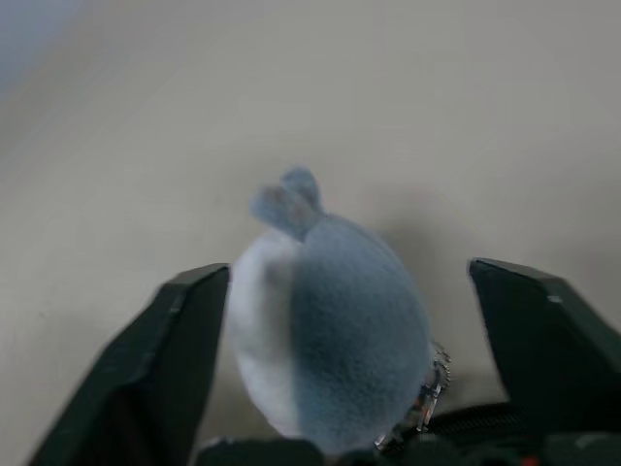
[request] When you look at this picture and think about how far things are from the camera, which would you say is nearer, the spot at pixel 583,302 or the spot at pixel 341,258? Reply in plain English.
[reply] Between the spot at pixel 583,302 and the spot at pixel 341,258, the one that comes first in depth is the spot at pixel 583,302.
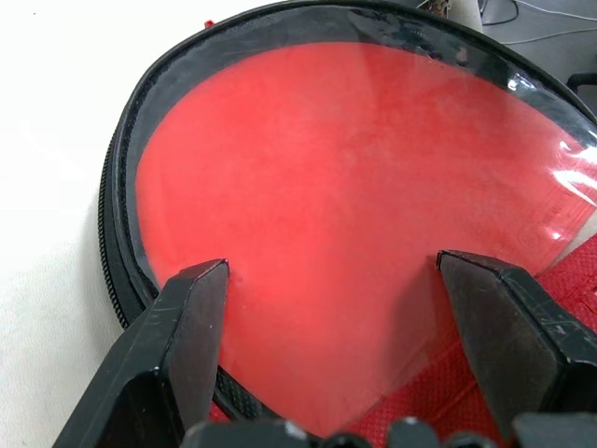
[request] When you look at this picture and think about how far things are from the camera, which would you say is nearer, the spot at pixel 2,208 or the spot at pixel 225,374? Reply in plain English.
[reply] Between the spot at pixel 2,208 and the spot at pixel 225,374, the one that comes first in depth is the spot at pixel 225,374.
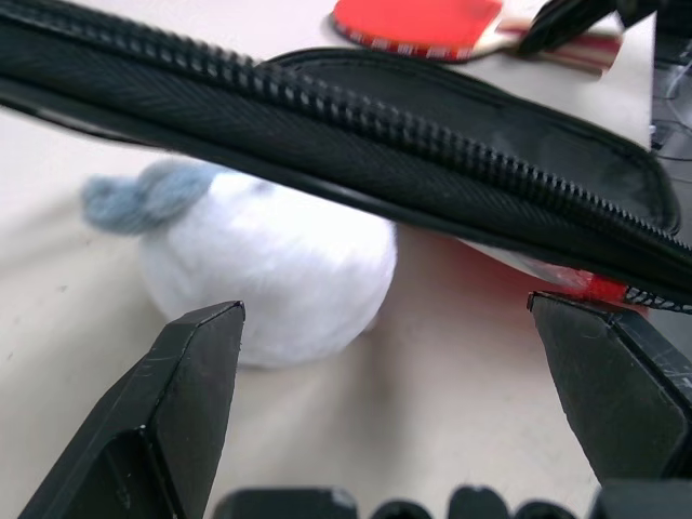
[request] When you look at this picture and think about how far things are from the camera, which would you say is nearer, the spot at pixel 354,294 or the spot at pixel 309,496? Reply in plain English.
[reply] Between the spot at pixel 354,294 and the spot at pixel 309,496, the one that comes first in depth is the spot at pixel 309,496.
